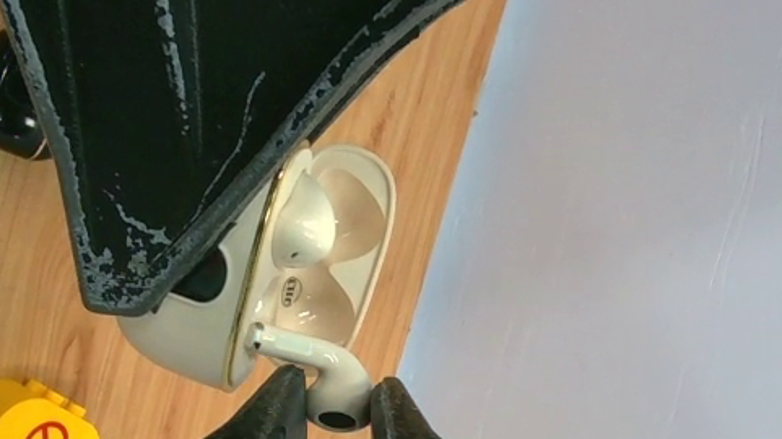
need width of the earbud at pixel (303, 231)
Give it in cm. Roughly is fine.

~1 centimetre

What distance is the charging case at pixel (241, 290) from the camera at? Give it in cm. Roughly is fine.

~13 centimetres

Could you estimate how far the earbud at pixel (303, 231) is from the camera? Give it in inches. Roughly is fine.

~5 inches

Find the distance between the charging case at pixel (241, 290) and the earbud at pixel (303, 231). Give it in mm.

~15 millimetres

